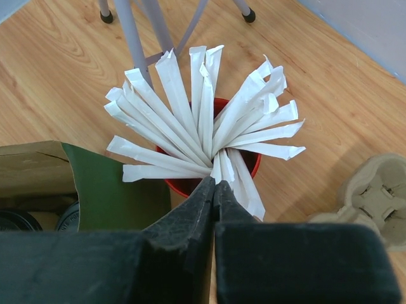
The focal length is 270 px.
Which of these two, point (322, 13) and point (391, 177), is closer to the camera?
point (391, 177)

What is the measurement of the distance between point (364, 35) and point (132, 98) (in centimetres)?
38.5

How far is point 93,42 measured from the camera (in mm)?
486

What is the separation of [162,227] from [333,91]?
424 mm

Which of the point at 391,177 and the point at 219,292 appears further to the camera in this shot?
the point at 391,177

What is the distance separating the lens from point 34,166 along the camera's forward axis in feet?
0.675

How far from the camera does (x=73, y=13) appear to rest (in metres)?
0.503

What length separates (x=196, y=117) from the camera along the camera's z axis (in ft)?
0.896

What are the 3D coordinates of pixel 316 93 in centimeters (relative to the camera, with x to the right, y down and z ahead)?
(18.4, -9.6, 42.4)

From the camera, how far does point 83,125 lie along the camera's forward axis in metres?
0.455

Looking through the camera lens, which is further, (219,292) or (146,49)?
(146,49)

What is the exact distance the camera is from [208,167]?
27.1 cm

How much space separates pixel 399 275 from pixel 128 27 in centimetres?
46.1

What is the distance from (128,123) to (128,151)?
0.081 feet

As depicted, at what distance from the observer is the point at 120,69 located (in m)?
0.469

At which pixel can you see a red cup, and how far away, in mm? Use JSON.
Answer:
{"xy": [179, 185], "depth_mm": 289}

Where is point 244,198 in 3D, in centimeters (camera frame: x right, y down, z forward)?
(3.5, 3.9, 22.8)

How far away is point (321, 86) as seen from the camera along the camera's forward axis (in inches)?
16.74

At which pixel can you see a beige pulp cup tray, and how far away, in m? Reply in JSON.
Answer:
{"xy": [385, 196], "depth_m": 0.349}
